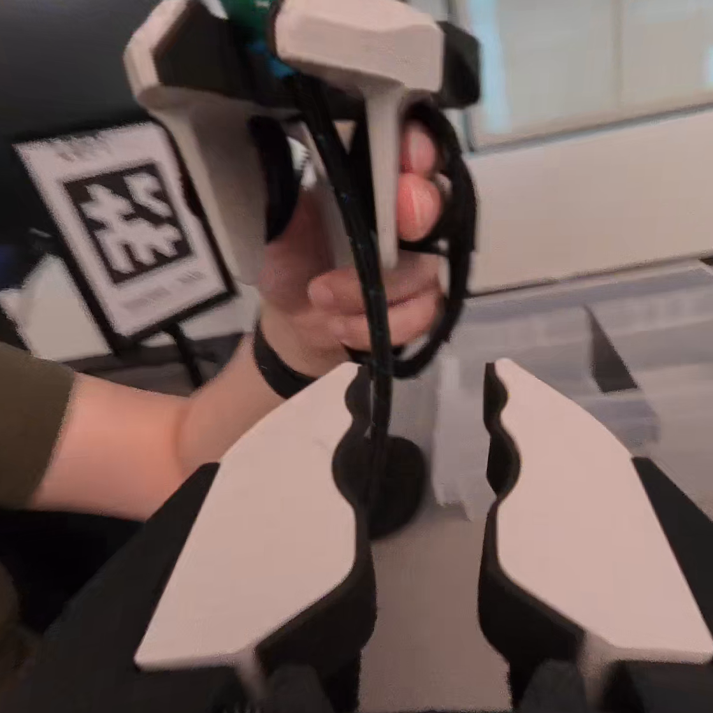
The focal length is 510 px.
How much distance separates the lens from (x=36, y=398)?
0.409m

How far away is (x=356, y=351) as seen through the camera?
21.4cm

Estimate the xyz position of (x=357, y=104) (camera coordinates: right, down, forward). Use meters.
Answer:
(0.003, -0.075, 0.165)

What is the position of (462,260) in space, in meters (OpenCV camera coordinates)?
(0.043, -0.035, 0.196)

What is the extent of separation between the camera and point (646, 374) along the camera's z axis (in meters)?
0.476

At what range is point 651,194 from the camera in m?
2.539

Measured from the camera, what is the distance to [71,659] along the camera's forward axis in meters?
0.066

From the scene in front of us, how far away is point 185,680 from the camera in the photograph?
0.061 meters

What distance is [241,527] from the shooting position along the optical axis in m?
0.082

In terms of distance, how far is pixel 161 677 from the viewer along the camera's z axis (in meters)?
0.062

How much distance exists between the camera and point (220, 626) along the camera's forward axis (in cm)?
6.7
